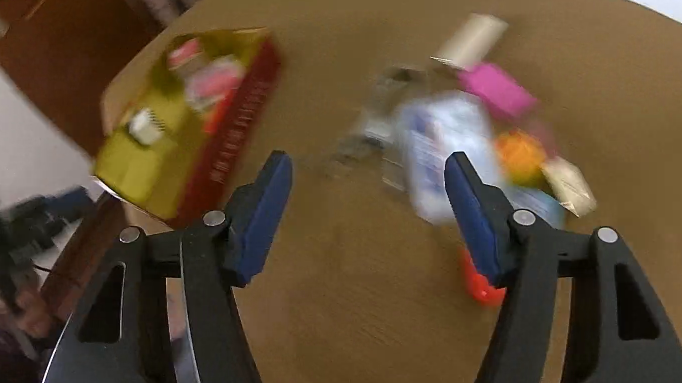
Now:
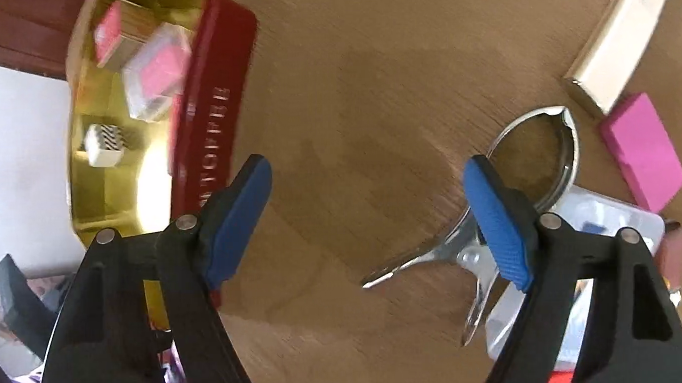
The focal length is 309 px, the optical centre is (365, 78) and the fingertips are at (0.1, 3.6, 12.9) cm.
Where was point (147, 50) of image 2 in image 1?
[209, 67]
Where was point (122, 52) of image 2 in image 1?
[190, 66]
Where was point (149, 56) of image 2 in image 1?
[210, 70]
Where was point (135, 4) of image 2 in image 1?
[207, 39]
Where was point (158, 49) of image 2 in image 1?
[218, 66]
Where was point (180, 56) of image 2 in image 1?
[233, 71]
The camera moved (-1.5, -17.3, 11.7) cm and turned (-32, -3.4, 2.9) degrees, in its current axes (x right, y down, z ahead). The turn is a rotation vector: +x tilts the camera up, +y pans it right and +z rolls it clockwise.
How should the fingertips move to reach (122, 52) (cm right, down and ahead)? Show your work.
In image 1: (190, 66)
Lens distortion: significant, but it mostly cancels in the depth
Corrected for the turn = (190, 66) rotated by (32, 3.4, -2.9) degrees = (178, -117)
Parallax in y = -117 - 52 = -169 px
Pixels from centre = -117 - 78 = -195 px
Depth = (focal length * move down - pixels from centre * move ahead) / parallax = (309 * (-17.3) - (-195) * 11.7) / (-169) = (-5345.7 - (-2281.5)) / (-169) = -3064.2 / (-169) = 18.1 cm
Right of the camera ~ -18.6 cm
Down from the camera ~ -2.0 cm
Offset = (right, down, depth) - fingertips = (-18.6, -2.0, 18.1) - (0.1, 3.6, 12.9) = (-18.7, -5.6, 5.2) cm
Between the fingers? no
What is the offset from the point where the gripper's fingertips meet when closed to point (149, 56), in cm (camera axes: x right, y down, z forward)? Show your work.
In image 1: (210, 70)
Lens distortion: significant, but it mostly cancels in the depth
Corrected for the turn = (210, 70) rotated by (32, 3.4, -2.9) degrees = (201, -113)
Parallax in y = -113 - 56 = -169 px
Pixels from centre = -113 - 78 = -191 px
Depth = (focal length * move down - pixels from centre * move ahead) / parallax = (309 * (-17.3) - (-191) * 11.7) / (-169) = (-5345.7 - (-2234.7)) / (-169) = -3111 / (-169) = 18.4 cm
Right of the camera ~ -15.7 cm
Down from the camera ~ -1.6 cm
Offset = (right, down, depth) - fingertips = (-15.7, -1.6, 18.4) - (0.1, 3.6, 12.9) = (-15.8, -5.2, 5.5) cm
Between the fingers? no
